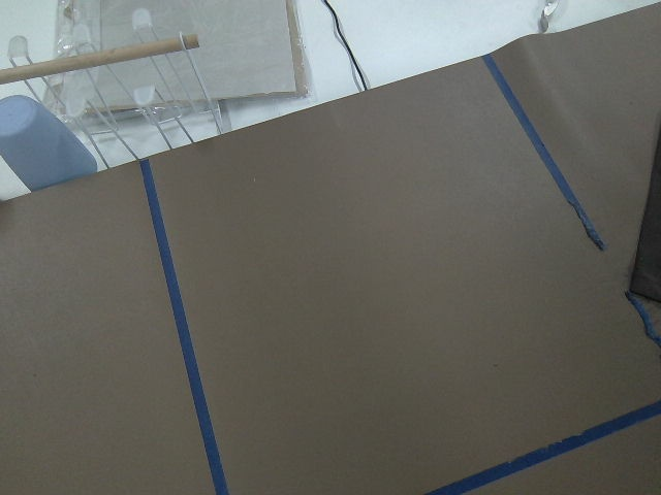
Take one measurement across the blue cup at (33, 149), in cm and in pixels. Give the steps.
Actual size ≈ 7.2 cm
Edge pixels: (11, 170), (61, 123)
Apparent size = √((61 − 11)² + (170 − 123)²) = 69 px
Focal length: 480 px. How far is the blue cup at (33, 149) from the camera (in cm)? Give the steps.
Distance = focal length × actual size / apparent size = 480 × 7.2 / 69 = 50.1 cm
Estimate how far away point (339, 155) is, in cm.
51.1
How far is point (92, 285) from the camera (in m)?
0.467
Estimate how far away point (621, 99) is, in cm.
52.8
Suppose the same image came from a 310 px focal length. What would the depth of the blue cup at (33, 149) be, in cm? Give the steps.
Distance = focal length × actual size / apparent size = 310 × 7.2 / 69 = 32.3 cm
